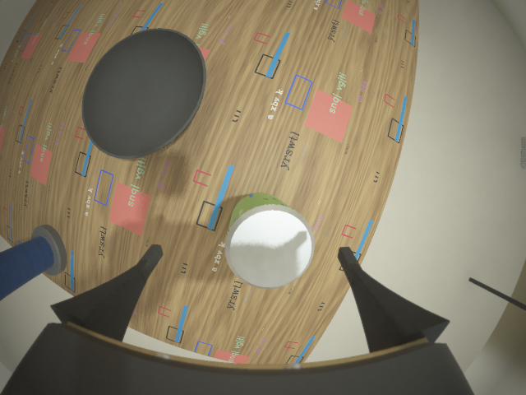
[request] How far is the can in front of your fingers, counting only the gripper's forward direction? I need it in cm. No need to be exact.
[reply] Approx. 4cm
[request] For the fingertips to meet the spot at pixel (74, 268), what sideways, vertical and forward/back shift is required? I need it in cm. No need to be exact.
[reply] 31cm left, 13cm down and 9cm forward
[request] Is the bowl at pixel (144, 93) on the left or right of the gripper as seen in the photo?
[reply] Left
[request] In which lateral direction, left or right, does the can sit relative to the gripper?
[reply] Right
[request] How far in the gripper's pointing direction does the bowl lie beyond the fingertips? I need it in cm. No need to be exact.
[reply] Approx. 17cm
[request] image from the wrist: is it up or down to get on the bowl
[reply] Up
